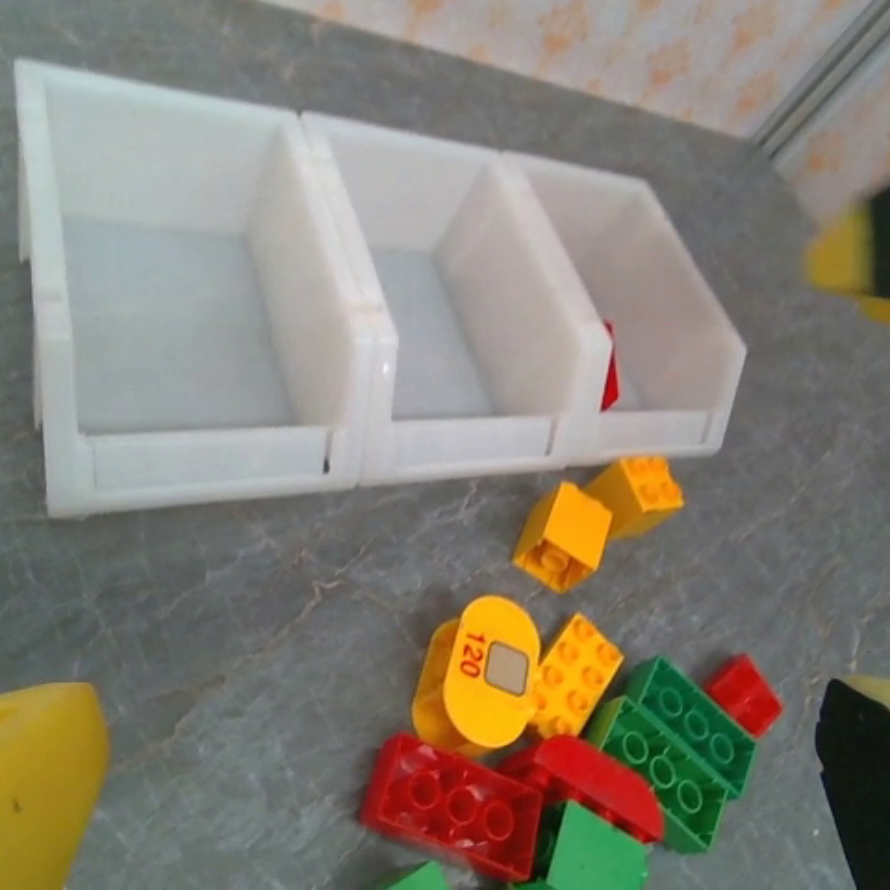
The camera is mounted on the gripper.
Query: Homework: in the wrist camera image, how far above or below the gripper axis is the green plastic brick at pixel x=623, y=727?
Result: 18.5 cm down in the tool frame.
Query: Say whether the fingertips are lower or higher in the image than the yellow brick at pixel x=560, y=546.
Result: In the image, the fingertips appear lower than the yellow brick at pixel x=560, y=546.
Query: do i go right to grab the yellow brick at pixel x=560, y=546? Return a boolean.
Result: true
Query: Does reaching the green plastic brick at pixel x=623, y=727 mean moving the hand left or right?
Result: I'd say right.
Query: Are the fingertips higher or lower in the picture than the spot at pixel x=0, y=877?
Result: In the picture, the fingertips appear higher than the spot at pixel x=0, y=877.
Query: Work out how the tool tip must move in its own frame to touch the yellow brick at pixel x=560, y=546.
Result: Move the gripper 4.9 cm right, 12.1 cm down and 22.3 cm forward.
